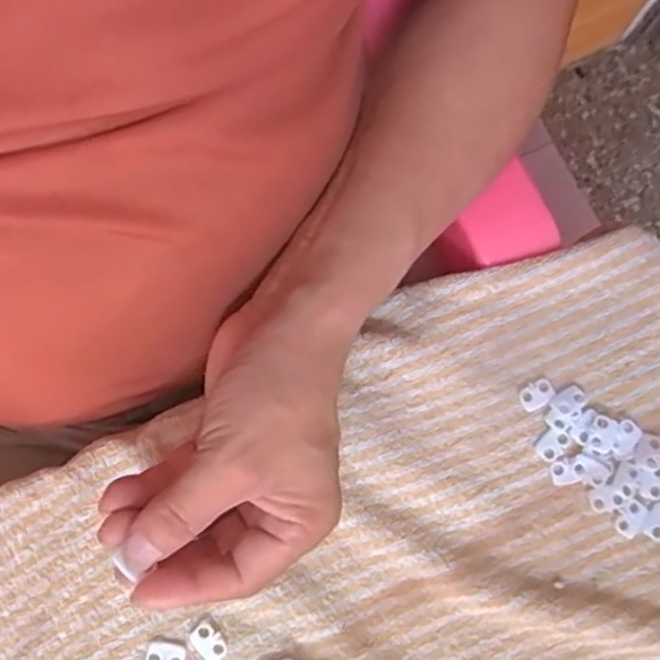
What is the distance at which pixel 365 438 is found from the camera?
33.4cm

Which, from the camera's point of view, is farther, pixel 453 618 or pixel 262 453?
pixel 453 618

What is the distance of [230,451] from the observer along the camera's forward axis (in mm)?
251

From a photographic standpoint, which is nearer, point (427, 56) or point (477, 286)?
point (427, 56)

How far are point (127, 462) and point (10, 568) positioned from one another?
7.5 centimetres

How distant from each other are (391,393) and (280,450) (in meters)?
0.100

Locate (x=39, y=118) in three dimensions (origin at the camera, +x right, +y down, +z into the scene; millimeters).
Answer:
(-100, -73, 231)

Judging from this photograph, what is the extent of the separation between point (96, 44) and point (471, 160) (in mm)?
170

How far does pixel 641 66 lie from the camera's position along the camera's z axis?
921 millimetres

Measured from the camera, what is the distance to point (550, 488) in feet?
1.109

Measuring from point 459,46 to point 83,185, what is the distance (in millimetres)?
181

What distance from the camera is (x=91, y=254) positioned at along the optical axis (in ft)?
0.876

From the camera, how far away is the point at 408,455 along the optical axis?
0.335 m

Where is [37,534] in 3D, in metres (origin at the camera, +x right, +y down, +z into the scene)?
(-0.143, 0.100, 0.324)

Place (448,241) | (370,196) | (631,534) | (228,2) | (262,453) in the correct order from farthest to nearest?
(448,241)
(631,534)
(370,196)
(262,453)
(228,2)

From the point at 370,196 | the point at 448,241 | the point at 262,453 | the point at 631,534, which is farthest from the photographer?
the point at 448,241

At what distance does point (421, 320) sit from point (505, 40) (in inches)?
5.50

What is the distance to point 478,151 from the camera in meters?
0.313

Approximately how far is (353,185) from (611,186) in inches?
28.24

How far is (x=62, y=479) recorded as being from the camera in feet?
1.078

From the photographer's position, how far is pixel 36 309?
277mm

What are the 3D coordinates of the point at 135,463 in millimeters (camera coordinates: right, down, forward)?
(-96, 66, 329)
